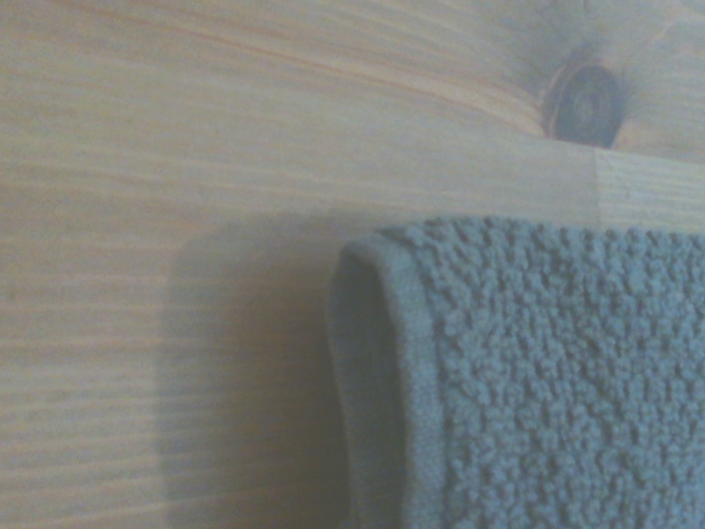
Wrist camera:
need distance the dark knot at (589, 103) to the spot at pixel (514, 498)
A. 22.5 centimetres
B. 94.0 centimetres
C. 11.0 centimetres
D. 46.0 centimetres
C.
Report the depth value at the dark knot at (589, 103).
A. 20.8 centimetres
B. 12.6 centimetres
A.
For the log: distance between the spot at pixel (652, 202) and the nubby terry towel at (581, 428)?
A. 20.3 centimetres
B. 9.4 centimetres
B.
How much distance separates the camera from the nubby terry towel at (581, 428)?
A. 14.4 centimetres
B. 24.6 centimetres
A.
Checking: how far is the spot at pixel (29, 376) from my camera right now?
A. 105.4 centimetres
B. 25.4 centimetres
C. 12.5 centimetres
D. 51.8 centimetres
C.
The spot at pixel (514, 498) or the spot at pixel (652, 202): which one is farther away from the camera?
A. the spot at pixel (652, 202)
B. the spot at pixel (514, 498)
A.
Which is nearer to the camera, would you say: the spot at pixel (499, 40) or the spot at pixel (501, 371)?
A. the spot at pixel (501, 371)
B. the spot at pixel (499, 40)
A.
